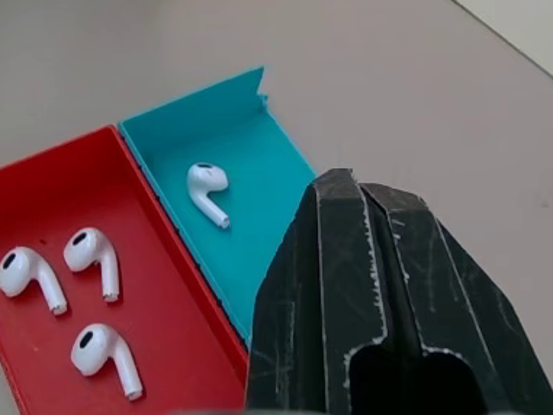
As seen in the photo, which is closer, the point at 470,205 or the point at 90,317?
the point at 90,317

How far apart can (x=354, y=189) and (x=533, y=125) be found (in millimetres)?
258

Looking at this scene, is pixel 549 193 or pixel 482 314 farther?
pixel 549 193

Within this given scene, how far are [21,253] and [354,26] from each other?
211 mm

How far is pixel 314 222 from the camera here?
7.5 centimetres

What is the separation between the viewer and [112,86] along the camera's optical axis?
287 millimetres

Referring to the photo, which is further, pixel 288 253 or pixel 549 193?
pixel 549 193

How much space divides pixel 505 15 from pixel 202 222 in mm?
231

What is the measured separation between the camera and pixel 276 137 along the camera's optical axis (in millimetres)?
279

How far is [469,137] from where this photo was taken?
0.29 metres

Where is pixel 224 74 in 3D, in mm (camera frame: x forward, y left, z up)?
(297, 27, 70)

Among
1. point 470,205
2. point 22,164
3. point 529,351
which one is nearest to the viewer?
point 529,351

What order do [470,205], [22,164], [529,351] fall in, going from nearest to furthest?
1. [529,351]
2. [22,164]
3. [470,205]

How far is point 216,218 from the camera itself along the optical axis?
0.25 metres

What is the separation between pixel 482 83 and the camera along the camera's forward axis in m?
0.31

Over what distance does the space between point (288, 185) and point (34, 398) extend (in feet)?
0.43

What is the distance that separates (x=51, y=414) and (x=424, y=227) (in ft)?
0.61

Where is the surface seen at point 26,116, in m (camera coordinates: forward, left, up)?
(0.274, 0.117, 0.043)

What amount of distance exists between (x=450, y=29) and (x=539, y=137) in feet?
0.28

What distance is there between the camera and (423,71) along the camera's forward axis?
31.2 cm

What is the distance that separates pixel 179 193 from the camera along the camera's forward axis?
0.26 m

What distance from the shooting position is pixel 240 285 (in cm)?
24.3

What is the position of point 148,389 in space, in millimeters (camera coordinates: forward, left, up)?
(220, 47, -67)
